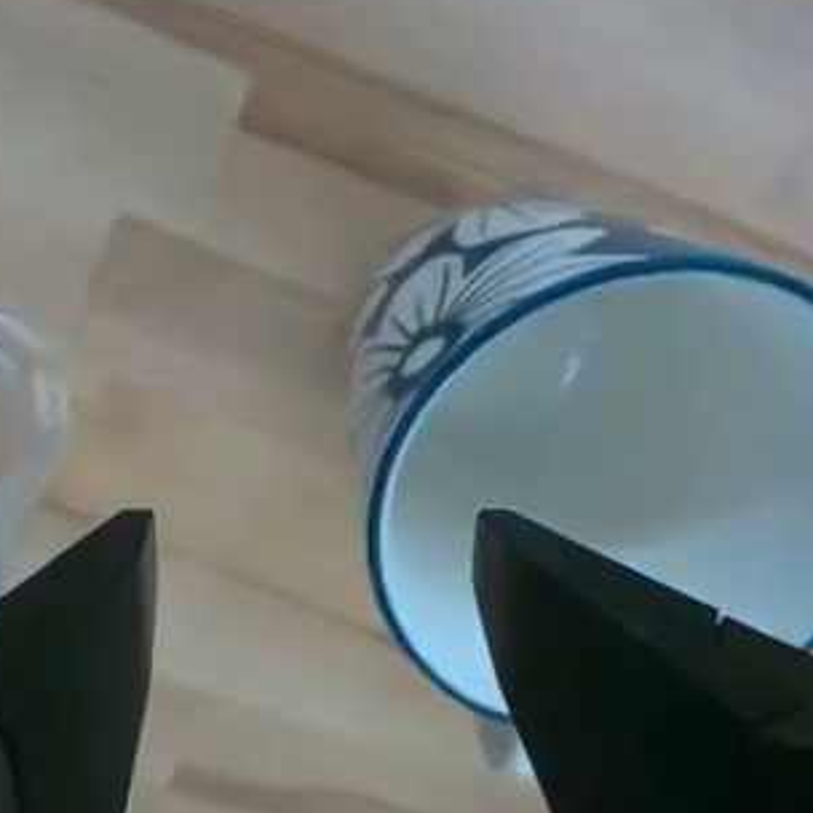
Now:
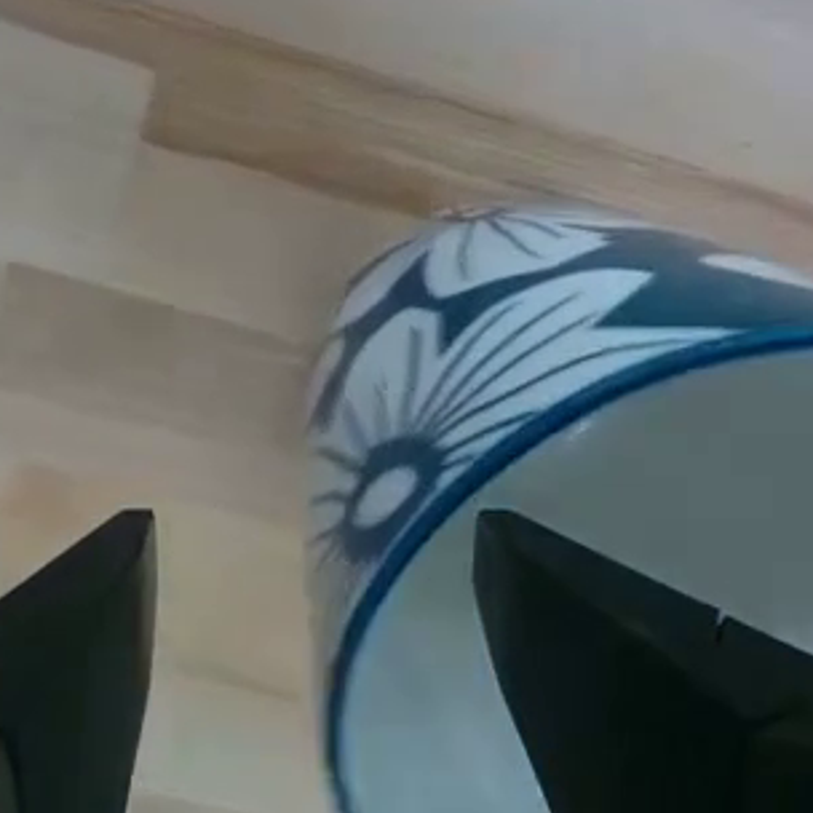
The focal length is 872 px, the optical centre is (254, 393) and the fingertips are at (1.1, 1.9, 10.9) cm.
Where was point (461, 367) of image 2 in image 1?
[478, 281]
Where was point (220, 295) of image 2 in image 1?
[284, 257]
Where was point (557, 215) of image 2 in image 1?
[553, 205]
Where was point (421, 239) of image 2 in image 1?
[449, 217]
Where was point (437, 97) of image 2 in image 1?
[471, 117]
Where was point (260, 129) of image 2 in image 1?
[330, 129]
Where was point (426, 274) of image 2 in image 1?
[454, 233]
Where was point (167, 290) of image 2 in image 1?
[243, 249]
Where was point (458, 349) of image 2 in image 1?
[477, 272]
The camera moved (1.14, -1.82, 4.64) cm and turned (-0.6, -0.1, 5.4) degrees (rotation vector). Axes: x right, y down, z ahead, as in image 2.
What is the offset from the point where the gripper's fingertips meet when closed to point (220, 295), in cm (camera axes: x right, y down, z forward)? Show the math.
Same point in image 1: (284, 257)
Lens distortion: small
Corrected for the turn = (284, 257) rotated by (0.6, 0.1, -5.4) degrees = (272, 245)
Parallax in x = 272 − 220 = 52 px
Pixels from centre = 272 − 254 = 18 px
Depth = (focal length × move right − pixels from centre × move ahead) ÷ parallax = (872 × 1.14 − 18 × 4.64) ÷ 52 = (994.08 − 83.52) ÷ 52 = 910.56 ÷ 52 = 17.5 cm
Right of the camera = (x − centre x) × depth ÷ focal length = (220 − 254) × 17.5 ÷ 872 = -0.7 cm
Down from the camera = (y − centre y) × depth ÷ focal length = (295 − 393) × 17.5 ÷ 872 = -2.0 cm
From the fingertips = (right, down, depth) − fingertips = (-0.7, -2.0, 17.5) − (1.1, 1.9, 10.9) = (-1.8, -3.9, 6.6) cm
If I closed now, would that point be between the fingertips? no
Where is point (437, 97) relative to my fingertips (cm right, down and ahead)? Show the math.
Same point in image 1: (471, 117)
Lens distortion: small
Corrected for the turn = (471, 117) rotated by (0.6, 0.1, -5.4) degrees = (446, 87)
Parallax in y = 87 − 97 = -10 px
Pixels from centre = 87 − 393 = -306 px
Depth = (focal length × move down − pixels from centre × move ahead) ÷ parallax = (872 × (-1.82) − (-306) × 4.64) ÷ (-10) = (-1587.04 − (-1419.84)) ÷ (-10) = -167.2 ÷ (-10) = 16.7 cm
Right of the camera = (x − centre x) × depth ÷ focal length = (437 − 254) × 16.7 ÷ 872 = 3.5 cm
Down from the camera = (y − centre y) × depth ÷ focal length = (97 − 393) × 16.7 ÷ 872 = -5.7 cm
From the fingertips = (right, down, depth) − fingertips = (3.5, -5.7, 16.7) − (1.1, 1.9, 10.9) = (2.4, -7.6, 5.8) cm
If I closed now, would that point be between the fingertips? no
